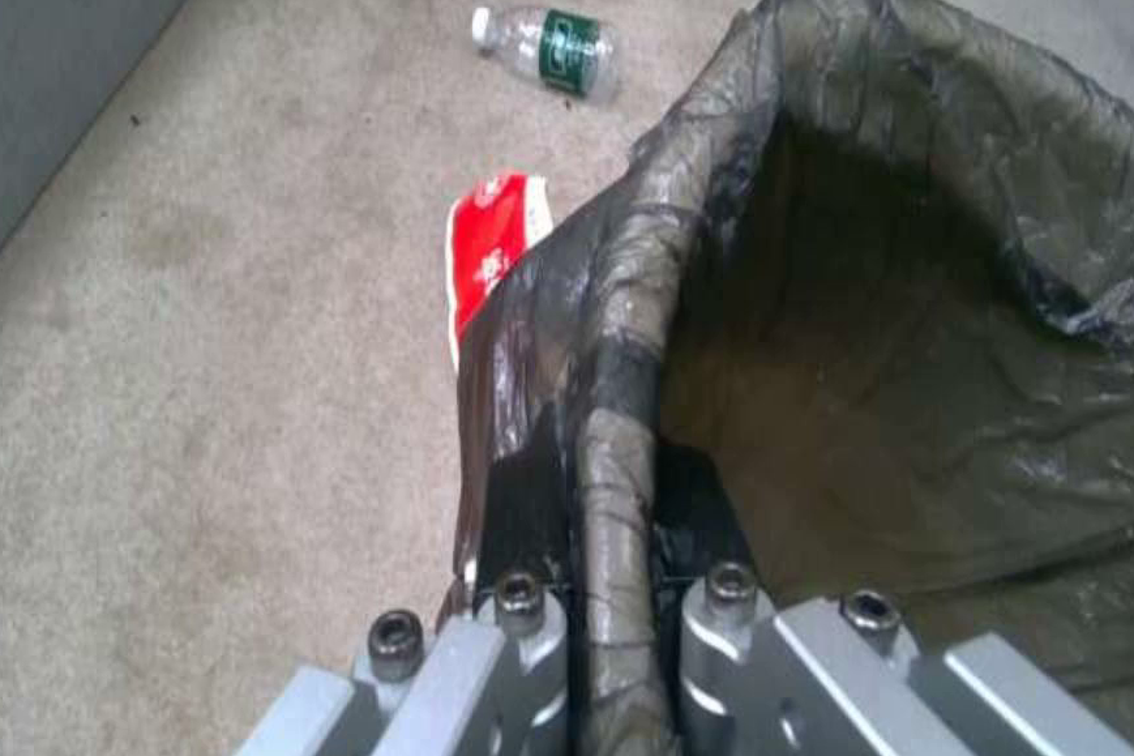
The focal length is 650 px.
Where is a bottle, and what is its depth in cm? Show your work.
Pixel: (563, 51)
Endpoints: (471, 27), (619, 67)
Apparent span = sqrt((619 - 471)^2 + (67 - 27)^2) = 153 px
True span: about 17.9 cm
Depth = focal length * true span / apparent span = 650 * 17.9 / 153 = 76.0 cm
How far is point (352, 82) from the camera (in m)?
0.72
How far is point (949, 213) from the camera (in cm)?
17.3
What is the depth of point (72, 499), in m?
0.45
